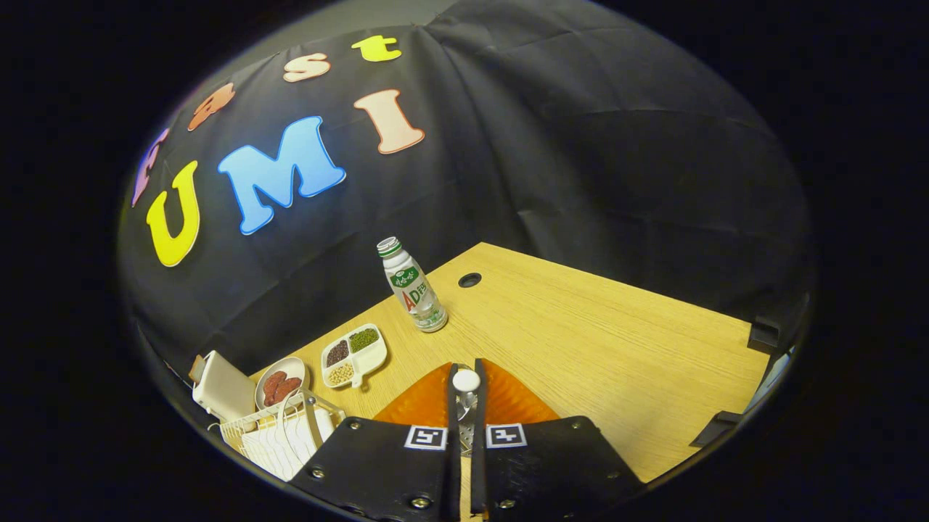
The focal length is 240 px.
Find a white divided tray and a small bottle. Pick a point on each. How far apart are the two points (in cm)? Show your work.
White divided tray: pixel (366, 361), depth ≈ 35.7 cm
Small bottle: pixel (408, 281), depth ≈ 34.0 cm
Difference in the image plane ≈ 18.6 cm
Depth difference = 35.7 - 34.0 = 1.7 cm
Straight-line distance = sqrt(difference in the image plane^2 + depth difference^2) = sqrt(18.6^2 + 1.7^2) = 18.7 cm
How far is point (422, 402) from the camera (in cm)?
9.1
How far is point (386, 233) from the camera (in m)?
0.687
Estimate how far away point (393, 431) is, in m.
0.063
